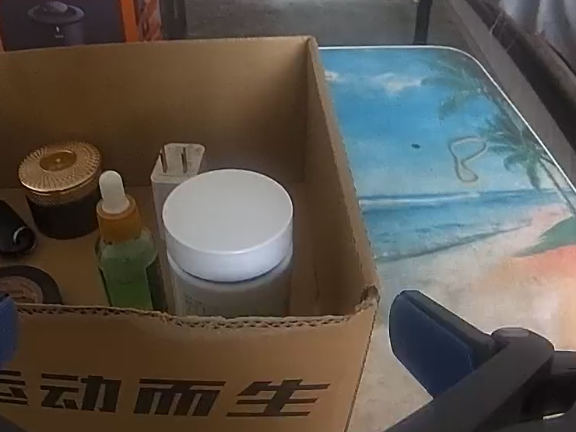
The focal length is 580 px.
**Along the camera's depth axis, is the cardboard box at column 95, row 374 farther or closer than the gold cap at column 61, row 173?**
Closer.

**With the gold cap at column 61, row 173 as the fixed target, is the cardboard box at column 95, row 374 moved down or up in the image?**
Up.

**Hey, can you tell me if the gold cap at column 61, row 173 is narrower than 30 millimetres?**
No.

